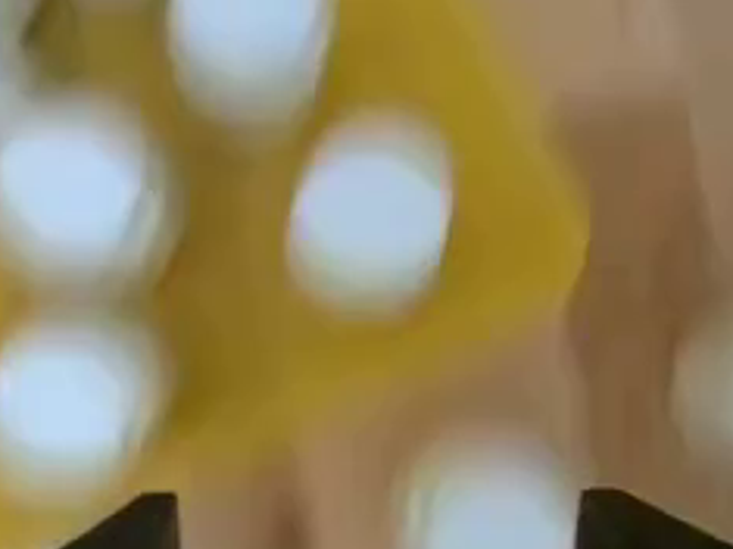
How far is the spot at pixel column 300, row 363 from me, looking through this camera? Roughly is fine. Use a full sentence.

The distance from the camera to the spot at pixel column 300, row 363 is 12 inches.

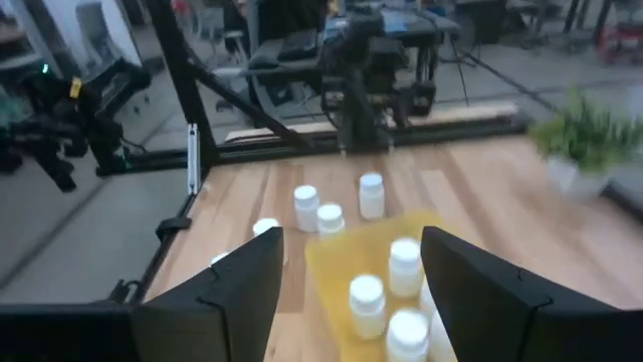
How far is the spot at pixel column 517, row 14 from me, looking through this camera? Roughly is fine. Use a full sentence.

The distance from the camera to the spot at pixel column 517, row 14 is 119 inches.

